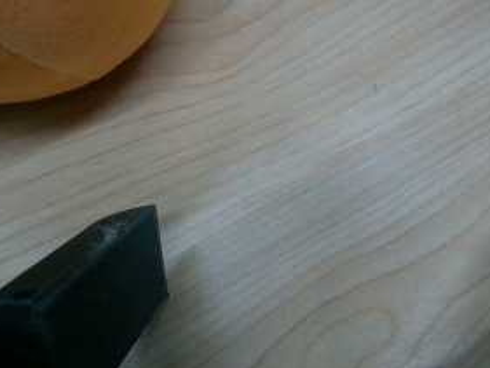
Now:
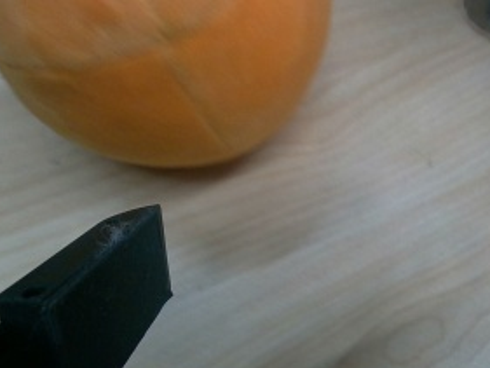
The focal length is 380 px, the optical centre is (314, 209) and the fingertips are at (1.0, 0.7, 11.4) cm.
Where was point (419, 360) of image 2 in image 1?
out of view
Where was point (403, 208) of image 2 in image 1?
[336, 150]
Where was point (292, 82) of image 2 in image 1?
out of view
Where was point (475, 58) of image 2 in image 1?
out of view
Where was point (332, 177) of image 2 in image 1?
[234, 114]
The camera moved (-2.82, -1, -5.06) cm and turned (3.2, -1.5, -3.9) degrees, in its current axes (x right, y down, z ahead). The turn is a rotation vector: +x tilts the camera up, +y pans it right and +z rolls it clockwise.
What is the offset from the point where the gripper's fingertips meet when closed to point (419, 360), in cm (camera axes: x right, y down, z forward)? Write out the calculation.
Same point in image 1: out of view, so can't triangulate
Depth by eye ~ 13.5 cm
Right of the camera = (x - centre x) * depth / focal length = (419 - 314) * 13.5 / 380 = 3.7 cm
Down from the camera = (y - centre y) * depth / focal length = (360 - 209) * 13.5 / 380 = 5.4 cm
From the fingertips = (right, down, depth) - fingertips = (3.7, 5.4, 13.5) - (1.0, 0.7, 11.4) = (2.7, 4.7, 2.1) cm
Between the fingers? no
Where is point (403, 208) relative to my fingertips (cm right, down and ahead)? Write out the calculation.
Same point in image 1: (336, 150)
Lens distortion: small
Corrected for the turn = (336, 150) rotated by (-3.2, 1.5, 3.9) degrees = (349, 173)
Disparity in x = 349 - 403 = -54 px
Pixels from centre = 349 - 314 = 35 px
Depth = (focal length * move right - pixels from centre * move ahead) / disparity = (380 * (-2.82) - 35 * (-5.06)) / (-54) = (-1071.6 - (-177.1)) / (-54) = -894.5 / (-54) = 16.6 cm
Right of the camera = (x - centre x) * depth / focal length = (403 - 314) * 16.6 / 380 = 3.9 cm
Down from the camera = (y - centre y) * depth / focal length = (208 - 209) * 16.6 / 380 = 0.0 cm
From the fingertips = (right, down, depth) - fingertips = (3.9, 0.0, 16.6) - (1.0, 0.7, 11.4) = (2.9, -0.7, 5.2) cm
Between the fingers? no
